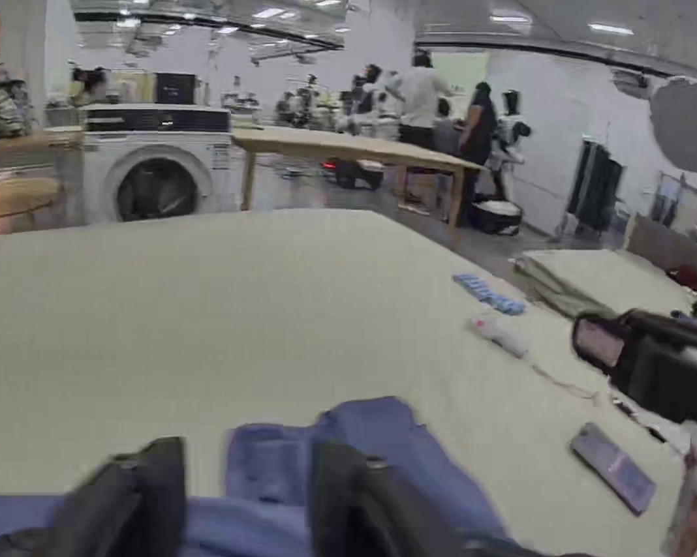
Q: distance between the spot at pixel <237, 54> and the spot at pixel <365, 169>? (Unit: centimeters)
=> Approx. 500.0 cm.
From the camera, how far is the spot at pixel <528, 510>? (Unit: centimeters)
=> Approx. 35.6 cm.
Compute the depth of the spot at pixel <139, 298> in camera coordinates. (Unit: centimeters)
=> Approx. 54.1 cm.
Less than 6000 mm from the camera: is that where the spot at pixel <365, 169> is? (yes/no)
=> Yes.
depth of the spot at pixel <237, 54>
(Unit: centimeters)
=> Approx. 692.5 cm.
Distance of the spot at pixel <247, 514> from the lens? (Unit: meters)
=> Approx. 0.280 m.
